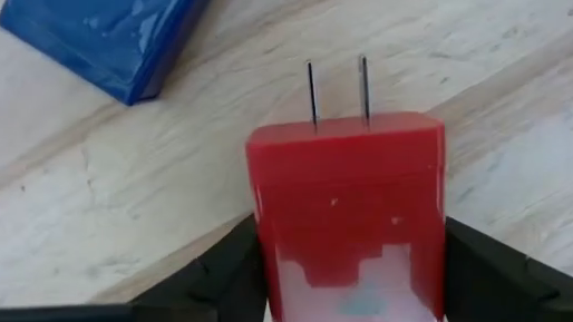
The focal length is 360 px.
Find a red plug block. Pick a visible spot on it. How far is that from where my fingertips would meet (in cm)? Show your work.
Where the fingertips would meet: pixel (347, 225), depth ≈ 11.0 cm
Red plug block: pixel (347, 235), depth ≈ 8.5 cm
Ahead = object depth - fingertip depth = 8.5 - 11.0 = -2.5 cm
Right of the fingertips ≈ -0.2 cm
Down from the fingertips ≈ -0.2 cm
Distance = √(ahead² + right² + down²) = √((-2.5)² + (-0.2)² + (-0.2)²) = 2.5 cm
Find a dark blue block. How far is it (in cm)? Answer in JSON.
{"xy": [105, 19], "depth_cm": 8.0}
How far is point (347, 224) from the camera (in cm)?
8.4
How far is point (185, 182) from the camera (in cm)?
10.8
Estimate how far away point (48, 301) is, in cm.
11.6
